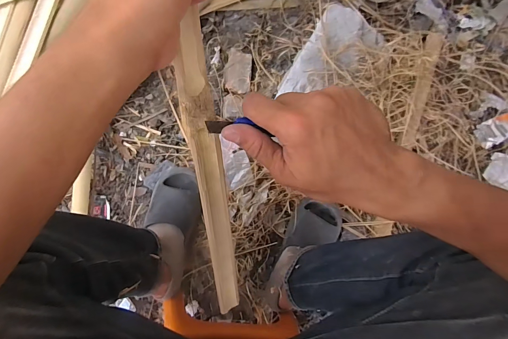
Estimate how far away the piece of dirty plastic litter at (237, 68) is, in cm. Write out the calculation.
Edge pixels: (239, 50), (236, 94)
Real span: about 11.4 cm
Span in pixels = sqrt((239 - 236)^2 + (94 - 50)^2) = 44 px
Focal length: about 310 px
Distance from the camera = focal length * real span / span in pixels = 310 * 11.4 / 44 = 80.3 cm
